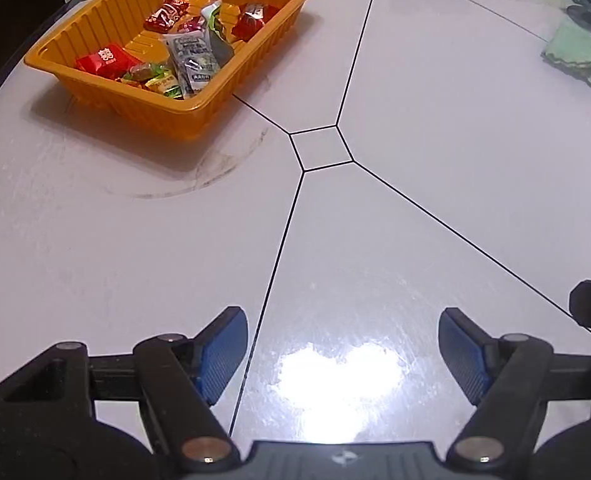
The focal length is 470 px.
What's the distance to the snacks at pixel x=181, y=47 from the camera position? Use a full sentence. From the look of it, the snacks at pixel x=181, y=47 are 413 mm from the camera.
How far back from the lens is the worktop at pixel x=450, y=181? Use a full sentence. The worktop at pixel x=450, y=181 is at a depth of 385 mm.
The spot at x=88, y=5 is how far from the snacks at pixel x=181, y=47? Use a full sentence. A straight line from the snacks at pixel x=181, y=47 to the spot at x=88, y=5 would be 127 mm long.
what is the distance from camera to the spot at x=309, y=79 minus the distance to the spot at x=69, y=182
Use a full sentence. The spot at x=309, y=79 is farther from the camera than the spot at x=69, y=182 by 76 mm.
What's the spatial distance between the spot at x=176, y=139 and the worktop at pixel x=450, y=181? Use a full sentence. The distance from the spot at x=176, y=139 to the worktop at pixel x=450, y=181 is 245 mm.
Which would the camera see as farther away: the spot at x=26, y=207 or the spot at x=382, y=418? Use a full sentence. Looking at the spot at x=26, y=207 and the spot at x=382, y=418, the one further back is the spot at x=26, y=207.
